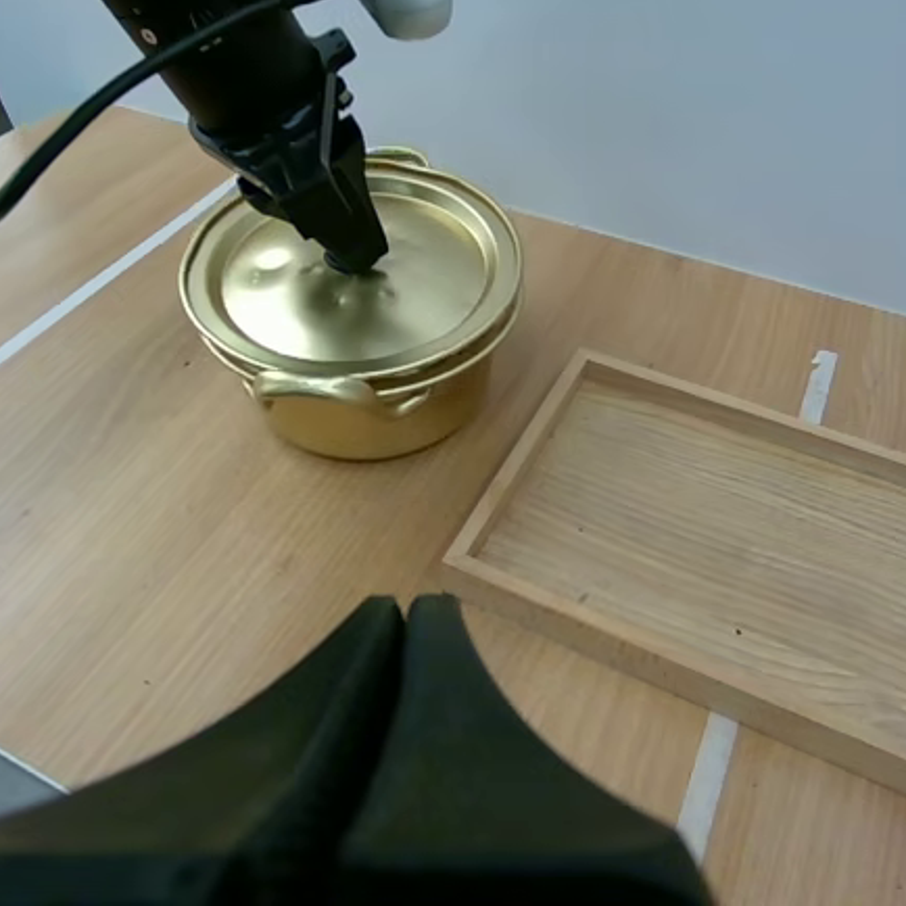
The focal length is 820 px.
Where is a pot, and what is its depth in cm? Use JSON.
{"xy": [366, 368], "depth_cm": 37.0}
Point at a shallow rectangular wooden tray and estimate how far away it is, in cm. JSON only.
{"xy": [881, 608], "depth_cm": 36.1}
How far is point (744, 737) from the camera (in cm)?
32.7
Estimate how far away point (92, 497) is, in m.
0.410
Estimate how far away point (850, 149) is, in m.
0.468
